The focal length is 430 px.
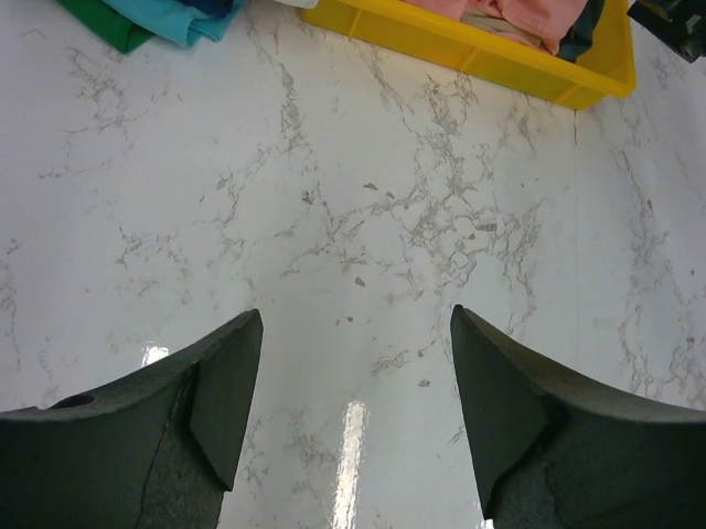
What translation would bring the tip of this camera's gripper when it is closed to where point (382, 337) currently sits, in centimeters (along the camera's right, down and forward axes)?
(2.2, 4.3, 22.3)

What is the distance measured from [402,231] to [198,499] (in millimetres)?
329

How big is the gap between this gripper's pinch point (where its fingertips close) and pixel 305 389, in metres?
0.214

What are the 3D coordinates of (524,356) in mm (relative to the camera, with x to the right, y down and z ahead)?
(38, 21, 100)

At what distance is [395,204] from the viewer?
15.99 inches

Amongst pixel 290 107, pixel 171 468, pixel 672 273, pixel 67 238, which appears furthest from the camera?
pixel 672 273

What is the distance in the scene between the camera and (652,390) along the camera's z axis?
45.2 cm

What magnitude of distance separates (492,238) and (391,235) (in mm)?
110

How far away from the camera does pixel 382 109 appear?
0.425 metres

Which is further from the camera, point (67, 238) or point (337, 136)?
point (337, 136)

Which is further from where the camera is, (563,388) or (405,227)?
(405,227)

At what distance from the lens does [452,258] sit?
412 mm

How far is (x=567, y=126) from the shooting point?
0.501 m

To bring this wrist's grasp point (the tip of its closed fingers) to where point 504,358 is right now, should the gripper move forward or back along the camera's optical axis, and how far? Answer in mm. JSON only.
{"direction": "back", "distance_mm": 52}

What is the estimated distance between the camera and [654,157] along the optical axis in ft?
1.763

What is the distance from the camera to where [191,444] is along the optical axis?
0.088 meters

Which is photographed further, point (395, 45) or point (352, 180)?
point (395, 45)

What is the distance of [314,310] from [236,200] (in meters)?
0.113

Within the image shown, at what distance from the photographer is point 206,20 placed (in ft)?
1.223

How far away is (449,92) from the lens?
0.457 metres

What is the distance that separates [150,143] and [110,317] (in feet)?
0.467

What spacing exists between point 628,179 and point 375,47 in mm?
337

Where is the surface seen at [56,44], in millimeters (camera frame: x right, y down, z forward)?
(-242, -178, 343)

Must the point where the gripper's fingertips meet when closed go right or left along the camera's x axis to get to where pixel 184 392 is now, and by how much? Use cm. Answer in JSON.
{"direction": "left", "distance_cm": 3.3}

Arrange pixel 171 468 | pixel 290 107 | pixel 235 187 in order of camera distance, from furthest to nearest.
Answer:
pixel 290 107, pixel 235 187, pixel 171 468

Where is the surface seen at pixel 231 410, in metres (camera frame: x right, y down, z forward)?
(-0.034, 0.038, 0.114)

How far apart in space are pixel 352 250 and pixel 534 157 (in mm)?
244
